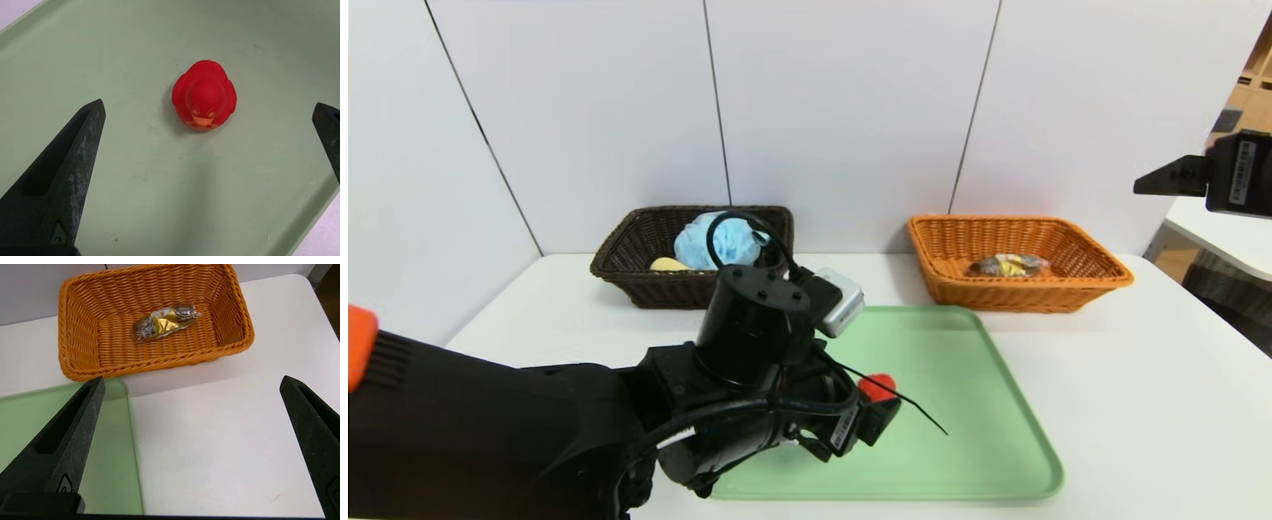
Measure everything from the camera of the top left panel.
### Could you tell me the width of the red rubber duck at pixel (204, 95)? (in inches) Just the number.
1.8

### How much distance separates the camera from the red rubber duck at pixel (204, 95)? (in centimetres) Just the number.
17.4

